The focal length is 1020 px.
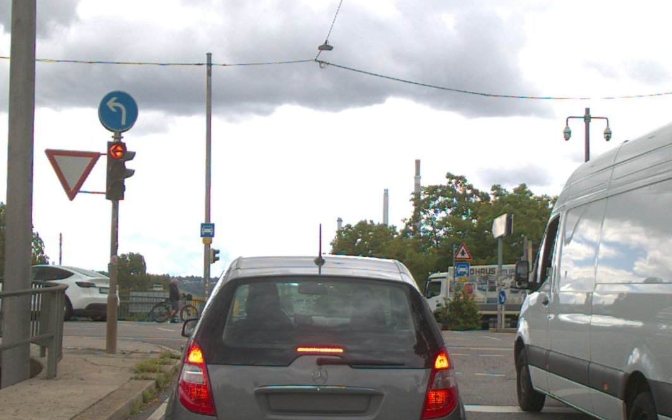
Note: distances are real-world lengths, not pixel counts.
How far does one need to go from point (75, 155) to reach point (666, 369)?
10.8 meters

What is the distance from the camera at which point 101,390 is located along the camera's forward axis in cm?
1073

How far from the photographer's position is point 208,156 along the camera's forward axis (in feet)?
154

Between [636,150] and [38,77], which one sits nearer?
[636,150]

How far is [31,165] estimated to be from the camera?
12.0 m

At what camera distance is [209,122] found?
4708 centimetres

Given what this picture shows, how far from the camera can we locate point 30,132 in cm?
1200

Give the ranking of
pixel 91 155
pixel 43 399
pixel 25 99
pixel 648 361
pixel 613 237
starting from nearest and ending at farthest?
pixel 648 361 < pixel 613 237 < pixel 43 399 < pixel 25 99 < pixel 91 155

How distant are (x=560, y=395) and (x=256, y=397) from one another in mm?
5452

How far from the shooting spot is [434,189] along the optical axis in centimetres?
7519

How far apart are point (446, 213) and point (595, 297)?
6600cm

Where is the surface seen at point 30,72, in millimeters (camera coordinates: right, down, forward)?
(-3593, -1540, 12050)

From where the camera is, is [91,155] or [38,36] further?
[91,155]

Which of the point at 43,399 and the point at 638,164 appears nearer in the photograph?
the point at 638,164

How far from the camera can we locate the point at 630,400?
25.4 ft

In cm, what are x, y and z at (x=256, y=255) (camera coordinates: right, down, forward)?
(-48, 26, 609)

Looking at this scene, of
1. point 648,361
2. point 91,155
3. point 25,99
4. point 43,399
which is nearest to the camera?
point 648,361

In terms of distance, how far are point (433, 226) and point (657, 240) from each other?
68.8 metres

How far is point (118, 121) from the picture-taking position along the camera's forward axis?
620 inches

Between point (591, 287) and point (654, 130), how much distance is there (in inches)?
62.4

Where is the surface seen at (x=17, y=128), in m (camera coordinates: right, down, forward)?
(-3.71, -0.91, 11.92)

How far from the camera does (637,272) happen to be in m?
7.74

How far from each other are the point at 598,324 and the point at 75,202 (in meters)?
9.47
